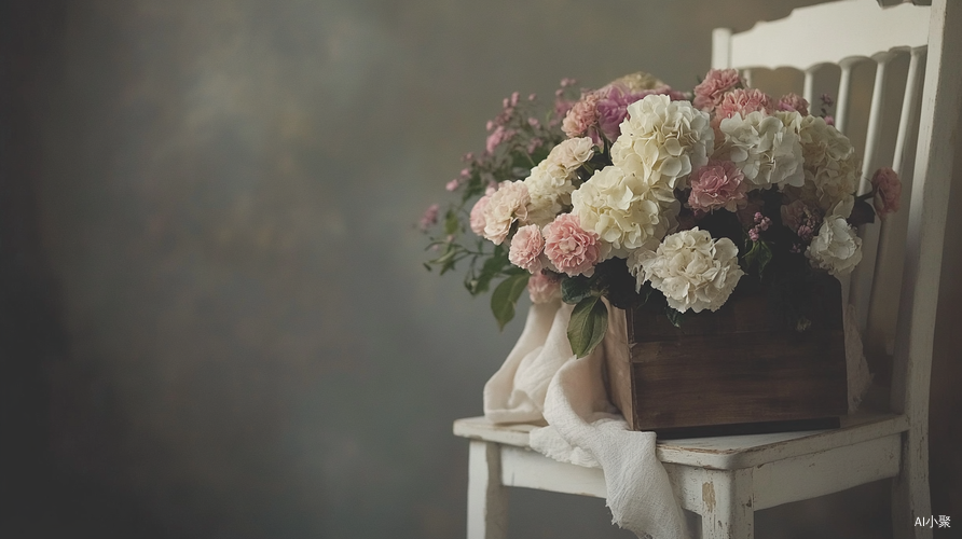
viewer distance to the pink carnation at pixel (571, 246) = 42.0 in
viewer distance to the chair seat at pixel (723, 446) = 42.2 in
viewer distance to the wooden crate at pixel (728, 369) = 43.6 in
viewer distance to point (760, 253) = 41.8 in
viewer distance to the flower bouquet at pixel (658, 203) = 42.2 in
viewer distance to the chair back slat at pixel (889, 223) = 50.9 in
